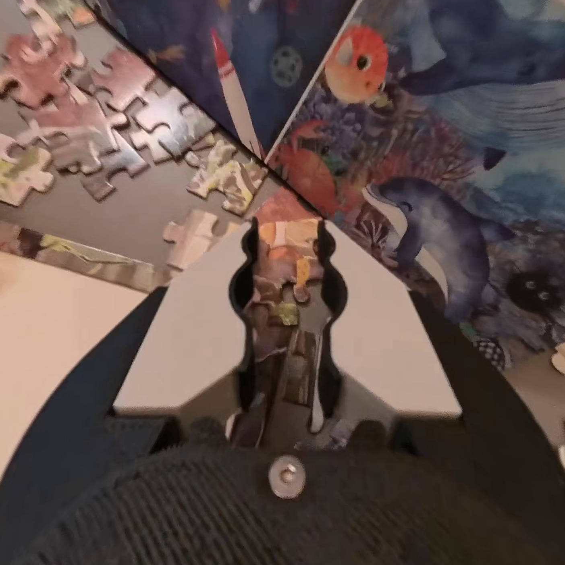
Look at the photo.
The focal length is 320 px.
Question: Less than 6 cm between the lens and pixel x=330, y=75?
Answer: No.

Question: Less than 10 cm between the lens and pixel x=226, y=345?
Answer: Yes.

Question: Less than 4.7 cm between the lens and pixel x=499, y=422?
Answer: No.

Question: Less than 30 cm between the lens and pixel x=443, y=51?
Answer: Yes.

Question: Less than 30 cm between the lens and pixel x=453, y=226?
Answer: Yes.

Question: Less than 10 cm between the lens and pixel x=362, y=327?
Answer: Yes.

